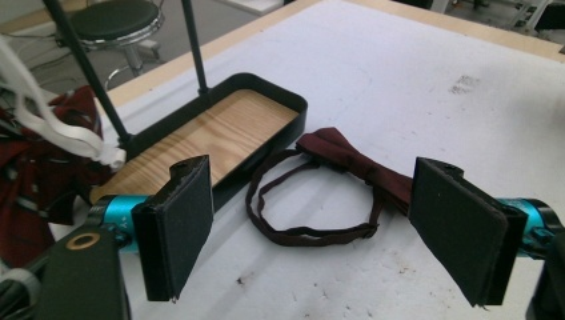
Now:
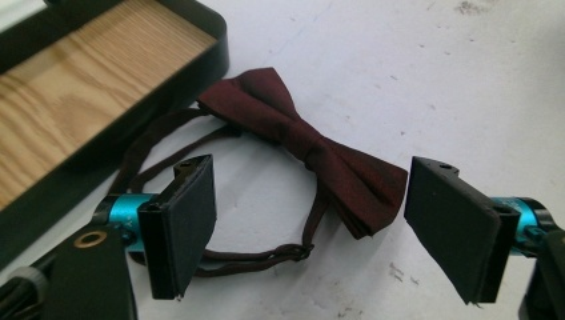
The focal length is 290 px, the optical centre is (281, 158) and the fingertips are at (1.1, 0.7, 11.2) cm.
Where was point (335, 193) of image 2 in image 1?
[390, 191]
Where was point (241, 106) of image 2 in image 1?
[323, 146]
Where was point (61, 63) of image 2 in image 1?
[203, 126]
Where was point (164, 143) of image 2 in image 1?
[270, 172]
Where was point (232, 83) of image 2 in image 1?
[313, 135]
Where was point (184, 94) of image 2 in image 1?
[279, 143]
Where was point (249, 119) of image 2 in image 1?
[329, 153]
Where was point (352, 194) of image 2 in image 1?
[400, 191]
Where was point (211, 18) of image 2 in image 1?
[294, 98]
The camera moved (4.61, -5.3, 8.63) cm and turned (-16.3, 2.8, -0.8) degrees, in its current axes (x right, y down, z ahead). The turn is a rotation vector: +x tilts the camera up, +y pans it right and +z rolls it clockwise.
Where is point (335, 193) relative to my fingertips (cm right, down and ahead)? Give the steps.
In image 1: (390, 191)
Lens distortion: small
Corrected for the turn = (390, 191) rotated by (16.3, -2.8, 0.8) degrees = (375, 109)
Disparity in y = 109 - 193 = -84 px
Pixels from centre = 109 - 158 = -49 px
Depth = (focal length × move down - pixels from centre × move ahead) / disparity = (290 × (-5.3) - (-49) × 8.63) / (-84) = (-1537 - (-422.87)) / (-84) = -1114.13 / (-84) = 13.3 cm
Right of the camera = (x - centre x) × depth / focal length = (335 - 281) × 13.3 / 290 = 2.5 cm
Down from the camera = (y - centre y) × depth / focal length = (193 - 158) × 13.3 / 290 = 1.6 cm
Offset = (right, down, depth) - fingertips = (2.5, 1.6, 13.3) - (1.1, 0.7, 11.2) = (1.4, 0.9, 2.1) cm
Between the fingers? no
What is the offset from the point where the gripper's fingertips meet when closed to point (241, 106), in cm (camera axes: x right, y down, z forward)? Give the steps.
In image 1: (323, 146)
Lens distortion: small
Corrected for the turn = (323, 146) rotated by (16.3, -2.8, 0.8) degrees = (311, 61)
Disparity in x = 311 - 241 = 70 px
Pixels from centre = 311 - 281 = 30 px
Depth = (focal length × move right - pixels from centre × move ahead) / disparity = (290 × 4.61 - 30 × 8.63) / 70 = (1336.9 - 258.9) / 70 = 1078 / 70 = 15.4 cm
Right of the camera = (x - centre x) × depth / focal length = (241 - 281) × 15.4 / 290 = -2.1 cm
Down from the camera = (y - centre y) × depth / focal length = (106 - 158) × 15.4 / 290 = -2.8 cm
Offset = (right, down, depth) - fingertips = (-2.1, -2.8, 15.4) - (1.1, 0.7, 11.2) = (-3.2, -3.5, 4.2) cm
Between the fingers? no
